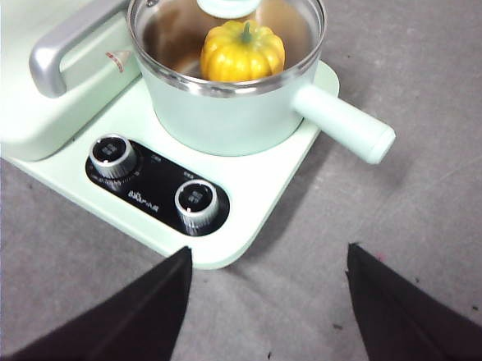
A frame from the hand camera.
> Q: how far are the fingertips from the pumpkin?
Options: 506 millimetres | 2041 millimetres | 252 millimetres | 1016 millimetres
252 millimetres
